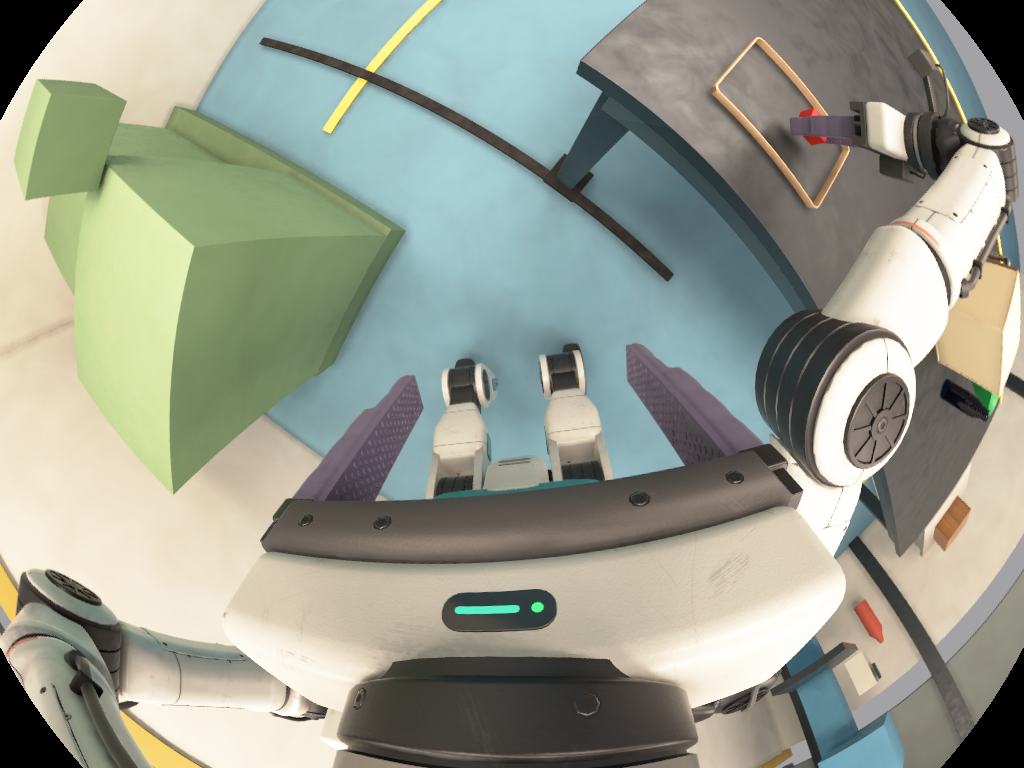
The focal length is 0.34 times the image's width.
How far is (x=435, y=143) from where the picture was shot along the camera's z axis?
102.9 cm

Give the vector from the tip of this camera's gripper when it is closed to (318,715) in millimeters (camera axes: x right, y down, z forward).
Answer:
(-224, 378, 9)

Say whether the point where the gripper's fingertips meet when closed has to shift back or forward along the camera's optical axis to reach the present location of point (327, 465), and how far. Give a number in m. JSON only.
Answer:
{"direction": "back", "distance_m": 0.087}

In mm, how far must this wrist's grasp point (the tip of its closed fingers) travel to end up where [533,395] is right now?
1201

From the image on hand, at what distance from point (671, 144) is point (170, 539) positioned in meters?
1.708

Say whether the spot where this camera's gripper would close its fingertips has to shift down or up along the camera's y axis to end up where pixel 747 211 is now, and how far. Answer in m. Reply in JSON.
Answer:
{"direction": "up", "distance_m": 0.221}

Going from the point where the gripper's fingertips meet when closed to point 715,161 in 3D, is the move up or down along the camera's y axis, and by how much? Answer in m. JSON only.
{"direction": "up", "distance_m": 0.269}

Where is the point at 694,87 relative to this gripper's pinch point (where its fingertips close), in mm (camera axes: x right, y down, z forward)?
(219, -362, 65)

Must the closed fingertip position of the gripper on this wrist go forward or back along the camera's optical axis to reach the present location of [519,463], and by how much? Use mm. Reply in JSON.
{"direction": "forward", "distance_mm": 450}

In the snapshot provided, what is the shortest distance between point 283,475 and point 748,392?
2.203 metres

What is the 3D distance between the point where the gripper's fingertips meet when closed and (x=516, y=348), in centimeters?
113.0

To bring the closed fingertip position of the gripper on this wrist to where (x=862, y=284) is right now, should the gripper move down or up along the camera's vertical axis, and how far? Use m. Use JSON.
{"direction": "up", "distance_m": 0.048}

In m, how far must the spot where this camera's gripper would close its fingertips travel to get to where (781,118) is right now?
0.516

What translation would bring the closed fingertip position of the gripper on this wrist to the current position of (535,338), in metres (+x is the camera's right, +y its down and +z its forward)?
(0.084, -0.170, 1.105)

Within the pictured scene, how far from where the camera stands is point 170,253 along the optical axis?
0.302 metres

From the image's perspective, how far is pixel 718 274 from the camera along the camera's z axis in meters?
1.180

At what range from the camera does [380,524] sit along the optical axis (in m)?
0.072

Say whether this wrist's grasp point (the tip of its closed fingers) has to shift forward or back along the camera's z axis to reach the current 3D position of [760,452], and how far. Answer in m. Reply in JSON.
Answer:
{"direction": "back", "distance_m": 0.124}

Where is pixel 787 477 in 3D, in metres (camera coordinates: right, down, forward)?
(0.077, 0.026, 0.074)

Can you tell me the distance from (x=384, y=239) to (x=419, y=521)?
3.763 feet
